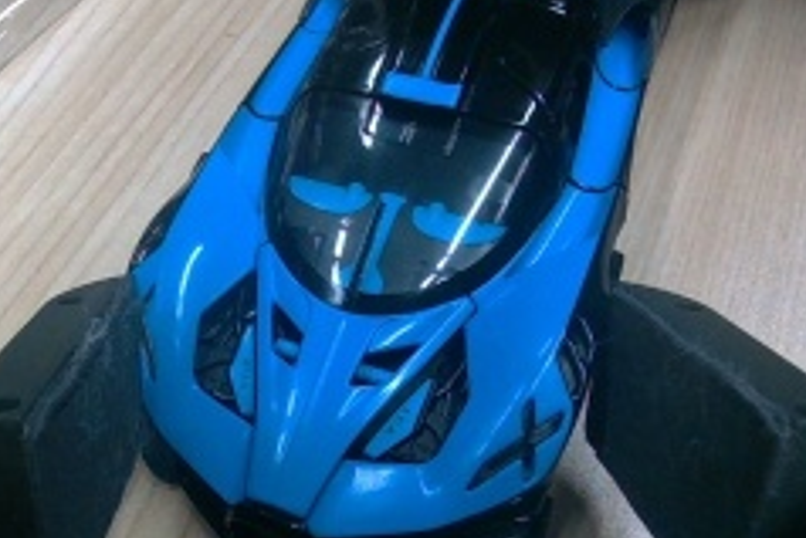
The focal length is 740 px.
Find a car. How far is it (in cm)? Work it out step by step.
Location: (374, 269)
Endpoints: (193, 173), (615, 272)
Size in the image = sqrt((615 - 193)^2 + (272 - 173)^2) = 433 px
Physical size ≈ 6.5 cm
Depth = focal length * physical size / size in the image = 740 * 6.5 / 433 = 11.1 cm
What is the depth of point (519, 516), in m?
0.098
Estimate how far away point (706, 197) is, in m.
0.134
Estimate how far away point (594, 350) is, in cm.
9.1
